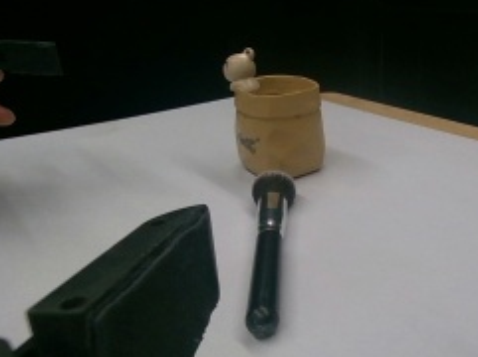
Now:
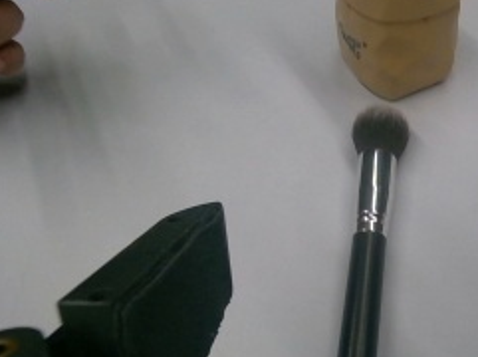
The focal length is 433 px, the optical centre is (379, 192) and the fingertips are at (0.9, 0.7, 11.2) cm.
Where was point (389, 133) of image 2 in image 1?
[280, 184]
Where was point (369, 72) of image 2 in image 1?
[263, 160]
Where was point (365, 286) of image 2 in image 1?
[267, 256]
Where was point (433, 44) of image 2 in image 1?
[306, 136]
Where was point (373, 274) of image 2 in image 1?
[273, 251]
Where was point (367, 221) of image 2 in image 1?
[267, 225]
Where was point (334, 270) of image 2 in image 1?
[241, 268]
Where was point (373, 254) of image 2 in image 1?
[272, 242]
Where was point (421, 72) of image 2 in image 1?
[301, 157]
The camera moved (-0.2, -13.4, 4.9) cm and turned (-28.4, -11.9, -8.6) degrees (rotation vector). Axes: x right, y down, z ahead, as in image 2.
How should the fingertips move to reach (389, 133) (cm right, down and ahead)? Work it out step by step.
Same point in image 1: (280, 184)
Lens distortion: small
Corrected for the turn = (280, 184) rotated by (28.4, 11.9, 8.6) degrees = (386, -60)
Shift in y = -60 − 133 = -193 px
Pixels from centre = -60 − 192 = -252 px
Depth = (focal length × move down − pixels from centre × move ahead) ÷ shift = (433 × (-13.4) − (-252) × 4.9) ÷ (-193) = (-5802.2 − (-1234.8)) ÷ (-193) = -4567.4 ÷ (-193) = 23.7 cm
Right of the camera = (x − centre x) × depth ÷ focal length = (389 − 379) × 23.7 ÷ 433 = 0.5 cm
Down from the camera = (y − centre y) × depth ÷ focal length = (133 − 192) × 23.7 ÷ 433 = -3.2 cm
Offset = (right, down, depth) − fingertips = (0.5, -3.2, 23.7) − (0.9, 0.7, 11.2) = (-0.4, -3.9, 12.5) cm
Is that point where the fingertips would close? no
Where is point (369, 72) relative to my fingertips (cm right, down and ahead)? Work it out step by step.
Same point in image 1: (263, 160)
Lens distortion: small
Corrected for the turn = (263, 160) rotated by (28.4, 11.9, 8.6) degrees = (369, -93)
Shift in y = -93 − 72 = -165 px
Pixels from centre = -93 − 192 = -285 px
Depth = (focal length × move down − pixels from centre × move ahead) ÷ shift = (433 × (-13.4) − (-285) × 4.9) ÷ (-165) = (-5802.2 − (-1396.5)) ÷ (-165) = -4405.7 ÷ (-165) = 26.7 cm
Right of the camera = (x − centre x) × depth ÷ focal length = (369 − 379) × 26.7 ÷ 433 = -0.6 cm
Down from the camera = (y − centre y) × depth ÷ focal length = (72 − 192) × 26.7 ÷ 433 = -7.4 cm
Offset = (right, down, depth) − fingertips = (-0.6, -7.4, 26.7) − (0.9, 0.7, 11.2) = (-1.5, -8.1, 15.5) cm
Is that point where the fingertips would close? no
